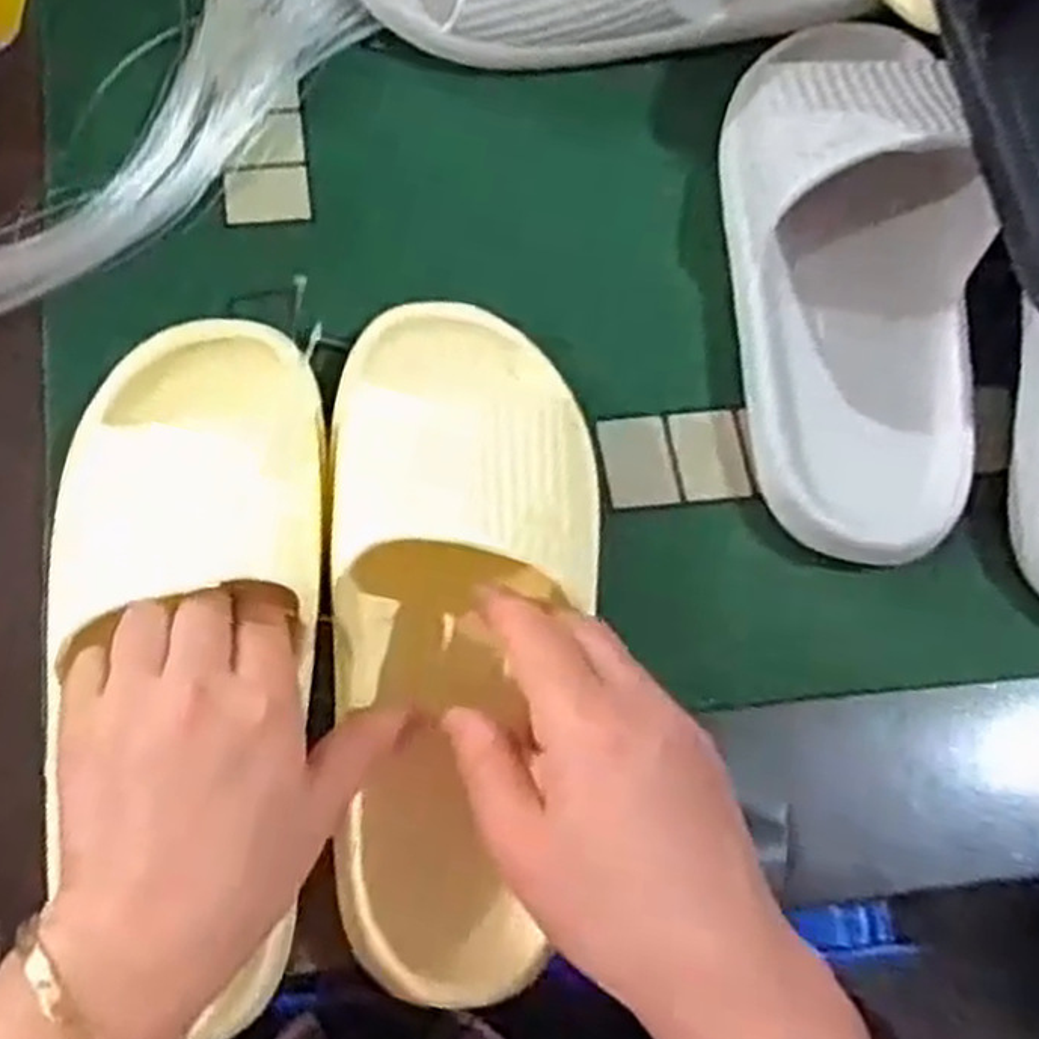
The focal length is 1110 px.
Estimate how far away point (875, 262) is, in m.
0.432
